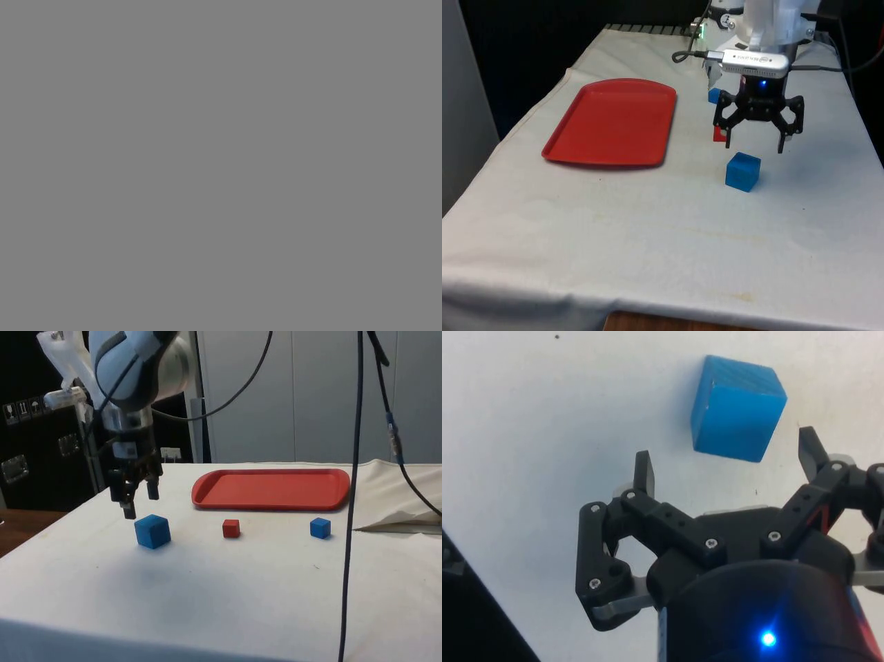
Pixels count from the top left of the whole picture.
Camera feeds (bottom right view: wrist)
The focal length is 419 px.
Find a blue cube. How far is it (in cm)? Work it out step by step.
Pixel: (738, 408)
Endpoints: (727, 456), (749, 363)
Size in pixels = sqrt((749 - 727)**2 + (456 - 363)**2) = 96 px
True size ~ 6.7 cm
Depth = focal length * true size / size in pixels = 419 * 6.7 / 96 = 29.2 cm
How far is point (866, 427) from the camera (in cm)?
33.3
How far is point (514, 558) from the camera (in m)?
0.426
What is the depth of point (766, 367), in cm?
29.8
